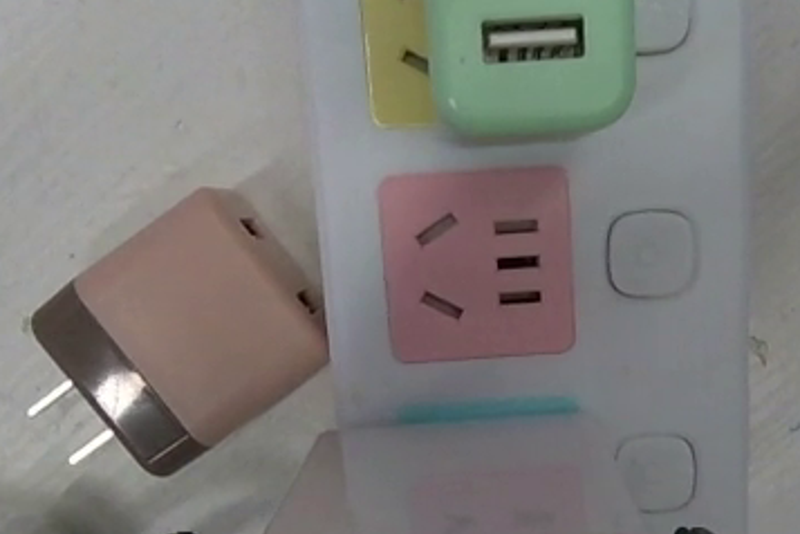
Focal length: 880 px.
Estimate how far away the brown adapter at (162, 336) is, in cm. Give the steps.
Actual size ≈ 3.9 cm
Opposite edges: (106, 258), (230, 431)
Apparent size = √((230 - 106)² + (431 - 258)²) = 213 px
Depth = focal length × actual size / apparent size = 880 × 3.9 / 213 = 16.1 cm
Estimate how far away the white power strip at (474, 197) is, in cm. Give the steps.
Actual size ≈ 7.6 cm
Opposite edges: (319, 199), (747, 196)
Apparent size = √((747 - 319)² + (199 - 196)²) = 428 px
Depth = focal length × actual size / apparent size = 880 × 7.6 / 428 = 15.6 cm
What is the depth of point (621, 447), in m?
0.165
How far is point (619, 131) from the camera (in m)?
0.152
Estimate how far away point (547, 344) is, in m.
0.160
